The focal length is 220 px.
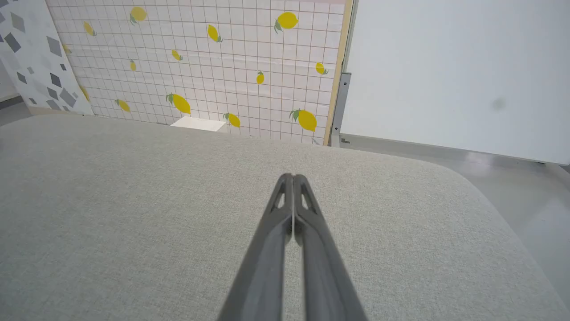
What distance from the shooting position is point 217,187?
30.9cm

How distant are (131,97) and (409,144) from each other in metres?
1.273

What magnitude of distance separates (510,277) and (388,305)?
159 mm

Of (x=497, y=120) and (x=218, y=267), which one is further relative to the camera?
(x=497, y=120)

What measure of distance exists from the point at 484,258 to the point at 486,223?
72 mm

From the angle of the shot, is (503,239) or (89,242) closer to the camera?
(89,242)

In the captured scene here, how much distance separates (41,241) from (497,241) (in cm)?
54.4

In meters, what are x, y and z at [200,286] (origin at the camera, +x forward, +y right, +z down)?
(0.199, -0.076, 0.116)

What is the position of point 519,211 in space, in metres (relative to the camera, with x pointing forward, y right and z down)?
(0.794, 0.895, 0.196)

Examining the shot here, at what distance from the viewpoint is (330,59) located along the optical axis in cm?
71.9

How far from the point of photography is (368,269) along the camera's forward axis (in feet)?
0.771

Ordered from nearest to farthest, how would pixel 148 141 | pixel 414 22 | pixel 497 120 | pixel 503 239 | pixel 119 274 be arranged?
pixel 119 274, pixel 503 239, pixel 148 141, pixel 414 22, pixel 497 120

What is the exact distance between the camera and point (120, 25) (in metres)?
0.809

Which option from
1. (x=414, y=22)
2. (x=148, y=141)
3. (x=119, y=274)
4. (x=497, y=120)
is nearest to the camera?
(x=119, y=274)

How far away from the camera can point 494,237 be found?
28.1 centimetres

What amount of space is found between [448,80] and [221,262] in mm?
991

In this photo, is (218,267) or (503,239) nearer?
(218,267)

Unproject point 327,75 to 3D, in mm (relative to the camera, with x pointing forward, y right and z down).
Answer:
(747, 149, -286)

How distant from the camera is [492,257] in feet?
0.841

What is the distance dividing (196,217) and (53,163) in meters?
0.278

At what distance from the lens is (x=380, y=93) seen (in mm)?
894

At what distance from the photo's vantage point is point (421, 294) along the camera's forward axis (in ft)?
0.718

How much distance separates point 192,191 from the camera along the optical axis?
0.299m
